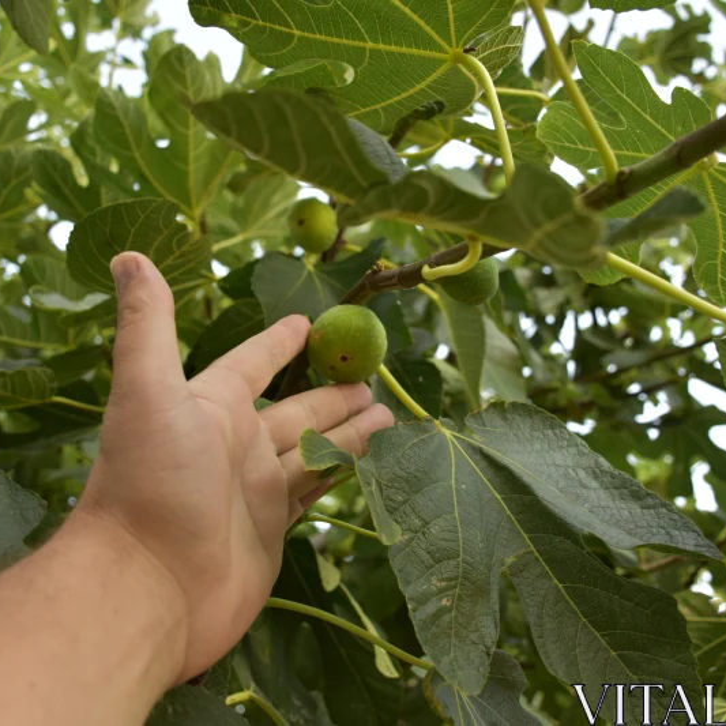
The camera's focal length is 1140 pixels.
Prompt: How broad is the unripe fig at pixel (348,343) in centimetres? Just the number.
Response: 4.1

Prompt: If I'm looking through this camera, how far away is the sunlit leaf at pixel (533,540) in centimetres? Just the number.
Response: 56.1

